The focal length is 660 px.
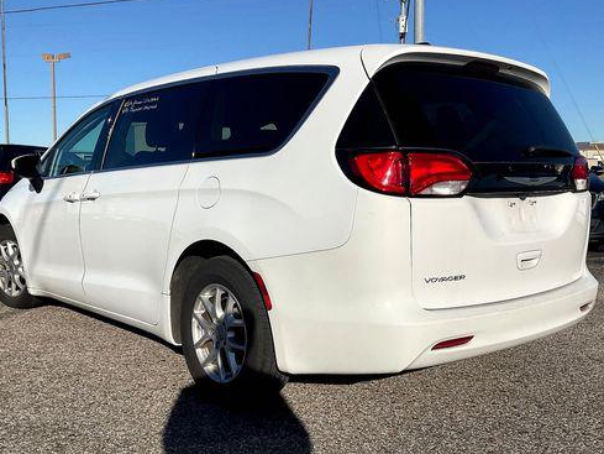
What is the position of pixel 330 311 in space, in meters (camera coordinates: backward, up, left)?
(-2.99, -0.38, -0.13)

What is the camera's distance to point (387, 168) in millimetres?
2895

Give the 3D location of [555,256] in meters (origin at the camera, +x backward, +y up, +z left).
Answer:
(-3.47, -0.16, -1.33)

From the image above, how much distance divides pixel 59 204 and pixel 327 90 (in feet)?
8.78

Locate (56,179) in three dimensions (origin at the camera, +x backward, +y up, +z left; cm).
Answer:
(-514, 36, 190)

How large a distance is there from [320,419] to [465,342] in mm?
875

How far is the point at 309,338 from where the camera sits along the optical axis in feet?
10.1

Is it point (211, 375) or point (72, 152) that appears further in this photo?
point (72, 152)

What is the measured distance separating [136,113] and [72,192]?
32.0 inches

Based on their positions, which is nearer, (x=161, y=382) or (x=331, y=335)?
(x=331, y=335)

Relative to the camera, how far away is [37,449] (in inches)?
120

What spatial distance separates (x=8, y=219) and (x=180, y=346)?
256 cm

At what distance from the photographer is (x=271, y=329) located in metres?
3.20

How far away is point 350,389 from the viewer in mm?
3831

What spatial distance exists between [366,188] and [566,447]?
1.53m

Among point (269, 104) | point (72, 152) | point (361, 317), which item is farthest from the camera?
point (72, 152)

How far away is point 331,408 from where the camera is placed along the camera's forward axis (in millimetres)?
3534

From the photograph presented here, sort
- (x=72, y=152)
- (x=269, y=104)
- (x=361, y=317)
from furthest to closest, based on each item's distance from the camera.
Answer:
(x=72, y=152) > (x=269, y=104) > (x=361, y=317)

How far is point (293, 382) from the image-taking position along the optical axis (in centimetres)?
395

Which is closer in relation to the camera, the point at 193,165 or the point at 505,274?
the point at 505,274

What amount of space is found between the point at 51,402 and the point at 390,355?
195 centimetres

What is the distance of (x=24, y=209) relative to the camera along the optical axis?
5.49 meters

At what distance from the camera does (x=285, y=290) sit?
122 inches
